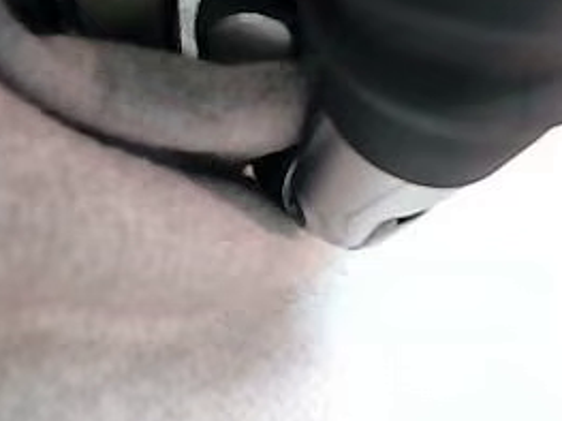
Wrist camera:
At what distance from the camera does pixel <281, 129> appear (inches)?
3.3 in
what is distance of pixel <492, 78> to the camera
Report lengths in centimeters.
6.9 cm
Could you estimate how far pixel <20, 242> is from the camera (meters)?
0.095 m
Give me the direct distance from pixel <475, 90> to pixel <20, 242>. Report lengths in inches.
2.6 in
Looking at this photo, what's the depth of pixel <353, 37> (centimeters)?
6.9 cm
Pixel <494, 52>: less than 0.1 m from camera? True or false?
true
